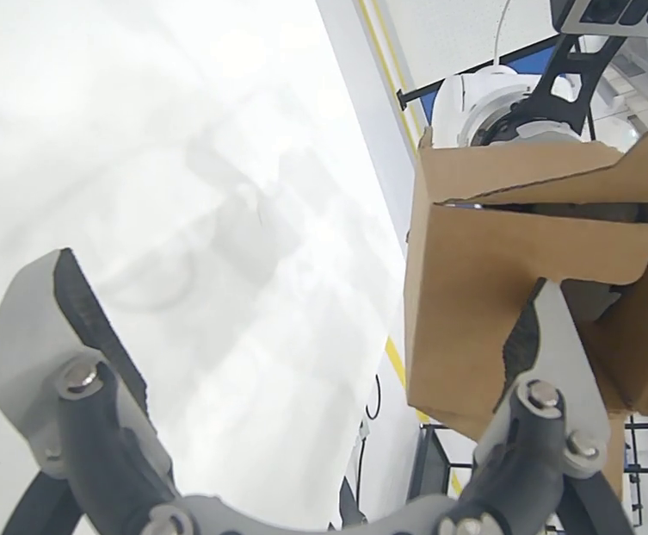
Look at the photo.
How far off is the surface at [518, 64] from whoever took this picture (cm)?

I'd estimate 257.4 cm.

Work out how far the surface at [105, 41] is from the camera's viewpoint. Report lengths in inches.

Somewhere near 10.7 in.

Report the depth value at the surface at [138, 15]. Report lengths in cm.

That's 30.2 cm.

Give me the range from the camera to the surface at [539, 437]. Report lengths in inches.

That's 2.9 in.

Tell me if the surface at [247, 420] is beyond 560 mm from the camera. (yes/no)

no

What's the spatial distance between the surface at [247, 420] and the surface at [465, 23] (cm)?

It's about 294.0 cm.

